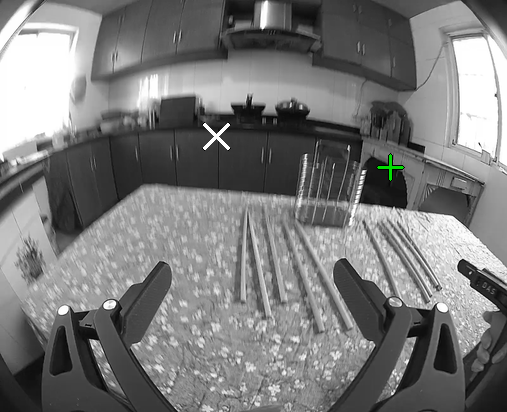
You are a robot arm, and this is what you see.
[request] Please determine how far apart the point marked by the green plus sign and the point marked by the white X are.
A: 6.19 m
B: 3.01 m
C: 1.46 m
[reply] C
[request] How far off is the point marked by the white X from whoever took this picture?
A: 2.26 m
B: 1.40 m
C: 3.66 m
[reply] B
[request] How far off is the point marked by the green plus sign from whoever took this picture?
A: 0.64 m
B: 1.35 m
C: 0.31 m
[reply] B
